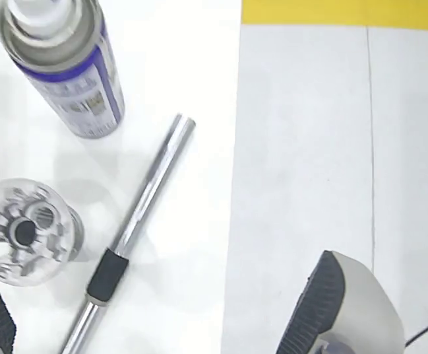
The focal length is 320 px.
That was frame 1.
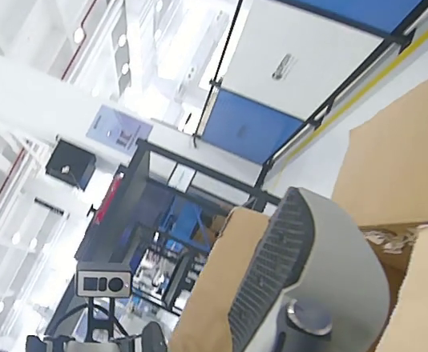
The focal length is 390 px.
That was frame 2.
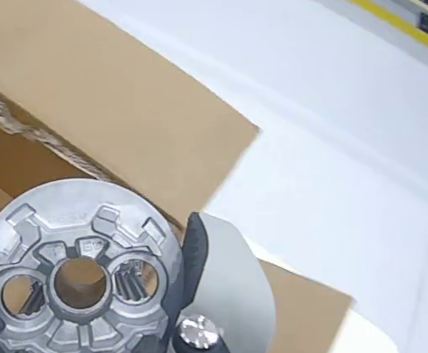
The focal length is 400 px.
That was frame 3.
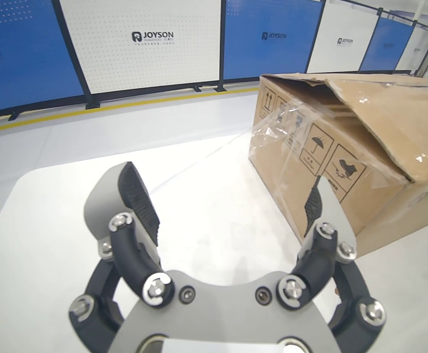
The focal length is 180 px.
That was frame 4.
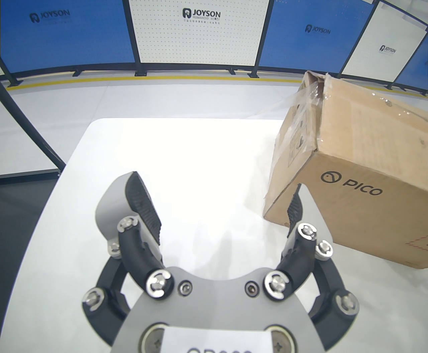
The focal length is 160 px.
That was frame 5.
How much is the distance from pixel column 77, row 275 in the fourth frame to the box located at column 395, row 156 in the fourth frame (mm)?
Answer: 335 millimeters
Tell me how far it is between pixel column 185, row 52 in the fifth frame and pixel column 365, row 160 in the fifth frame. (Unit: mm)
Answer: 2281 millimeters
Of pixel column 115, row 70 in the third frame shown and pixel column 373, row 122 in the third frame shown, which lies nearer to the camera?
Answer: pixel column 115, row 70 in the third frame shown
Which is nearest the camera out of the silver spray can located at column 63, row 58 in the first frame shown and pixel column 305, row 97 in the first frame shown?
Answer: the silver spray can located at column 63, row 58 in the first frame shown
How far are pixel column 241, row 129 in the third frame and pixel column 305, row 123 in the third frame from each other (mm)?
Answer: 1264 millimeters
